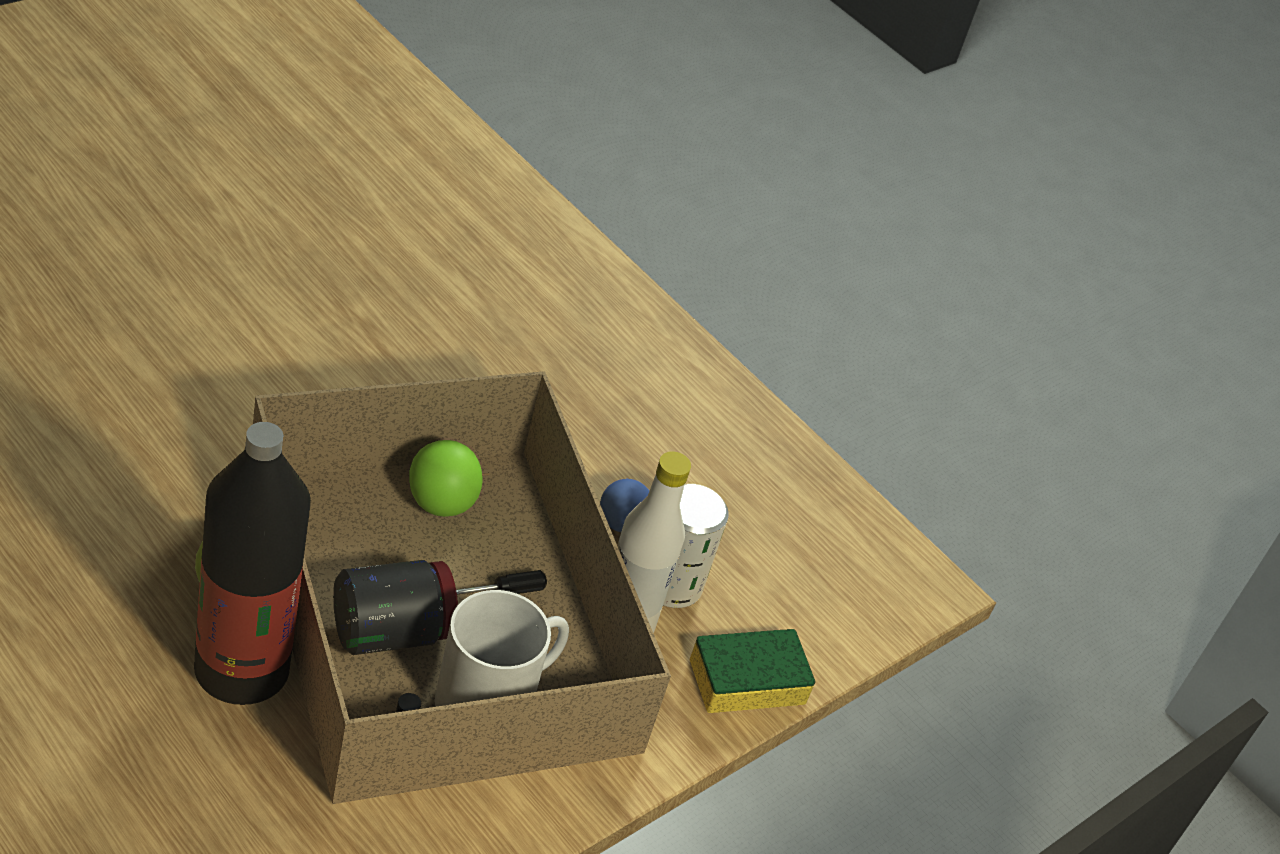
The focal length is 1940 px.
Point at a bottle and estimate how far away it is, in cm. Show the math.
Pixel: (251, 572)
Edge pixels: (202, 557), (302, 568)
Size in pixels = sqrt((302 - 202)^2 + (568 - 557)^2) = 101 px
True size: about 8.6 cm
Depth = focal length * true size / size in pixels = 1940 * 8.6 / 101 = 165.2 cm
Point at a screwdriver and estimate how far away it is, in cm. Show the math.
Pixel: (514, 583)
Edge pixels: (457, 591), (546, 579)
Size in pixels = sqrt((546 - 457)^2 + (591 - 579)^2) = 90 px
True size: about 9.0 cm
Depth = focal length * true size / size in pixels = 1940 * 9.0 / 90 = 194.0 cm
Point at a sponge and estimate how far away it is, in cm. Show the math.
Pixel: (751, 670)
Edge pixels: (695, 675), (809, 665)
Size in pixels = sqrt((809 - 695)^2 + (675 - 665)^2) = 114 px
True size: about 11.3 cm
Depth = focal length * true size / size in pixels = 1940 * 11.3 / 114 = 192.3 cm
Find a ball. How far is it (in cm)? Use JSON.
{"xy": [621, 501], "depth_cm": 199.3}
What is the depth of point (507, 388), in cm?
200.0
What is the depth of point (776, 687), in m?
1.880
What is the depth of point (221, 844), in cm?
167.5
